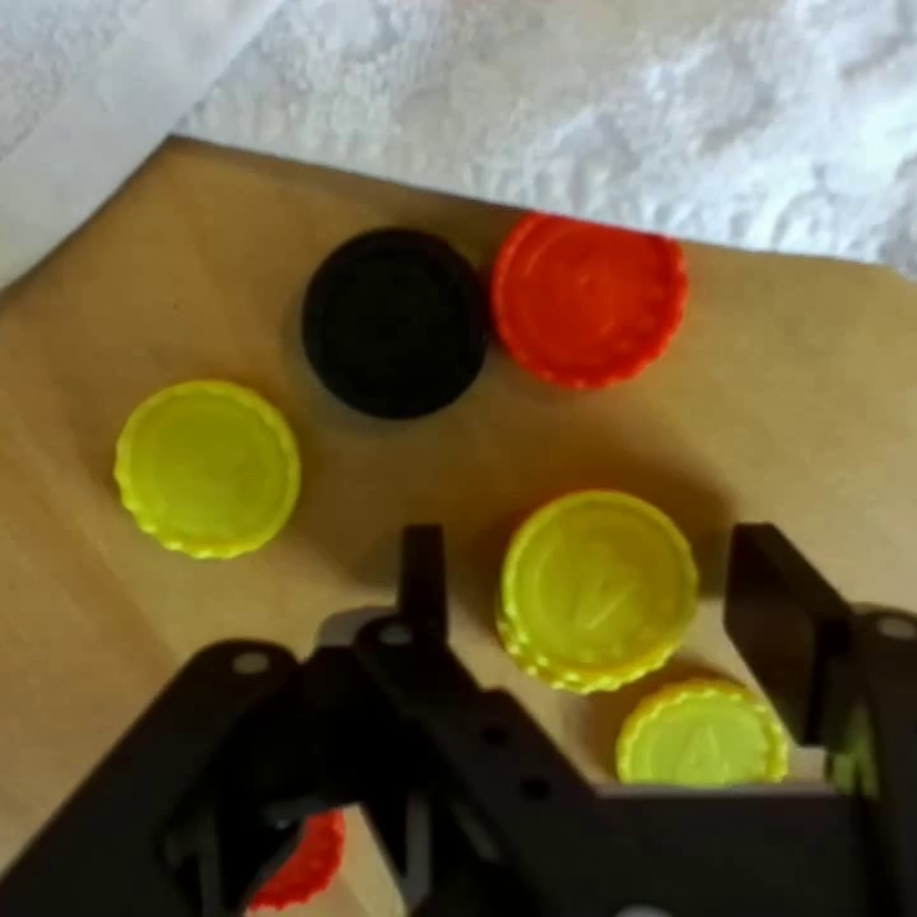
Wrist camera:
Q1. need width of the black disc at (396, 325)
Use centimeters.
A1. 3.1

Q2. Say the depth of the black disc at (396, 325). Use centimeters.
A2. 15.4

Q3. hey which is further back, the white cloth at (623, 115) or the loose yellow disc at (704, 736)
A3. loose yellow disc

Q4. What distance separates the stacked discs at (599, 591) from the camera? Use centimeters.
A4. 15.4

